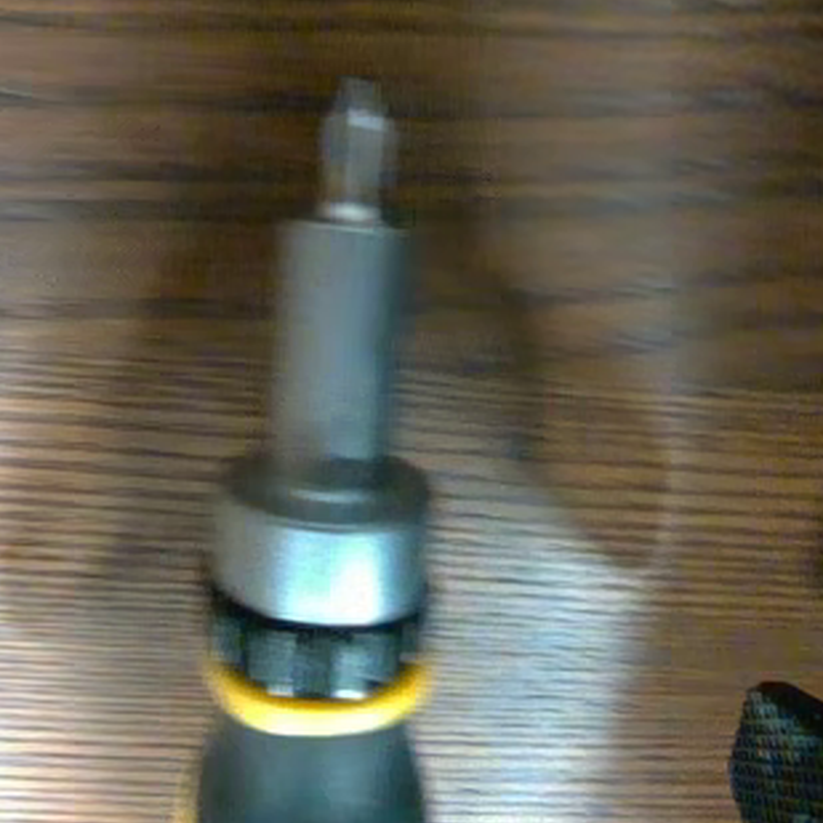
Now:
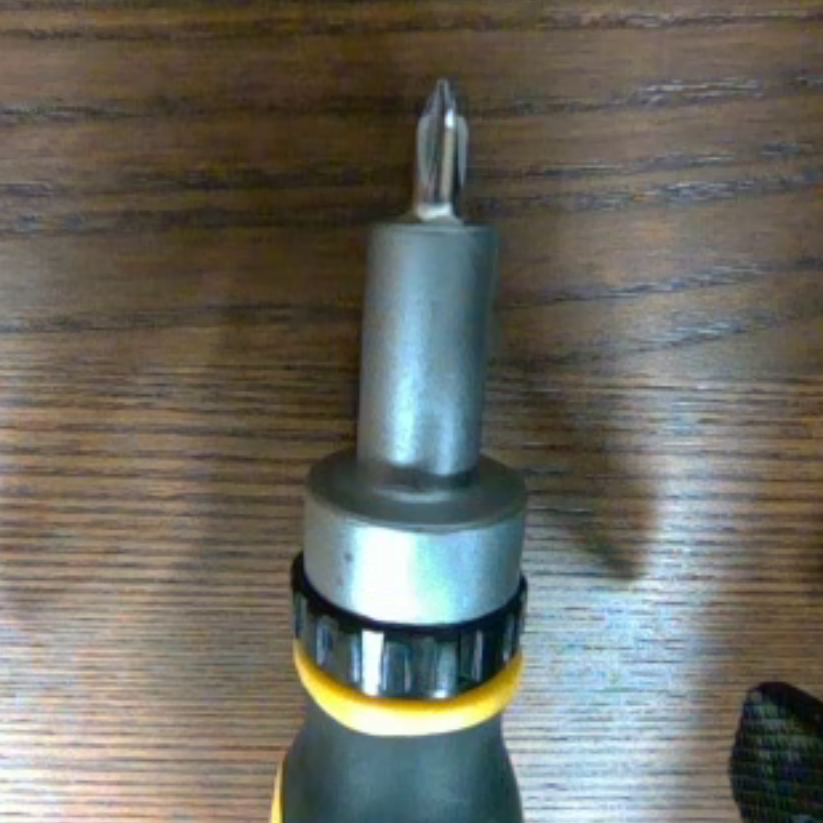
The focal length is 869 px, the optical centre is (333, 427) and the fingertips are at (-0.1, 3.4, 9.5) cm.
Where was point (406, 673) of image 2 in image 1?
[313, 673]
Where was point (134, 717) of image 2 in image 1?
[51, 712]
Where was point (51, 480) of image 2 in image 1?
out of view
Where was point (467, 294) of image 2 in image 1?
[374, 295]
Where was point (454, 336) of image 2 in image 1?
[362, 338]
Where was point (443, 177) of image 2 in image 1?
[348, 176]
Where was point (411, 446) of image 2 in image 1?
[322, 446]
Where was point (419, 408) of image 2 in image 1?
[329, 409]
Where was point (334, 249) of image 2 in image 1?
[254, 245]
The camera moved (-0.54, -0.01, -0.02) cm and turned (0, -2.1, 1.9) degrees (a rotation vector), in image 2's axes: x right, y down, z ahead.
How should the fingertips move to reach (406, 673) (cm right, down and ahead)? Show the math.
In image 1: (313, 673)
Lens distortion: small
Corrected for the turn = (313, 673) rotated by (0, 2.1, -1.9) degrees = (353, 673)
Shift in x = 353 - 406 = -53 px
Pixels from centre = 353 - 333 = 20 px
Depth = (focal length · move right - pixels from centre · move ahead) / shift = (869 · (-0.54) - 20 · (-0.02)) / (-53) = (-469.26 - (-0.4)) / (-53) = -468.86 / (-53) = 8.8 cm
Right of the camera = (x - centre x) · depth / focal length = (406 - 333) · 8.8 / 869 = 0.7 cm
Down from the camera = (y - centre y) · depth / focal length = (673 - 427) · 8.8 / 869 = 2.5 cm
Offset = (right, down, depth) - fingertips = (0.7, 2.5, 8.8) - (-0.1, 3.4, 9.5) = (0.8, -0.9, -0.7) cm
Between the fingers? maybe
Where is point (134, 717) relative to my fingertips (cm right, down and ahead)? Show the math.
In image 1: (51, 712)
Lens distortion: small
Corrected for the turn = (51, 712) rotated by (0, 2.1, -1.9) degrees = (95, 717)
Shift in x = 95 - 134 = -39 px
Pixels from centre = 95 - 333 = -238 px
Depth = (focal length · move right - pixels from centre · move ahead) / shift = (869 · (-0.54) - (-238) · (-0.02)) / (-39) = (-469.26 - 4.76) / (-39) = -474.02 / (-39) = 12.2 cm
Right of the camera = (x - centre x) · depth / focal length = (134 - 333) · 12.2 / 869 = -2.8 cm
Down from the camera = (y - centre y) · depth / focal length = (717 - 427) · 12.2 / 869 = 4.1 cm
Offset = (right, down, depth) - fingertips = (-2.8, 4.1, 12.2) - (-0.1, 3.4, 9.5) = (-2.7, 0.7, 2.7) cm
Between the fingers? no
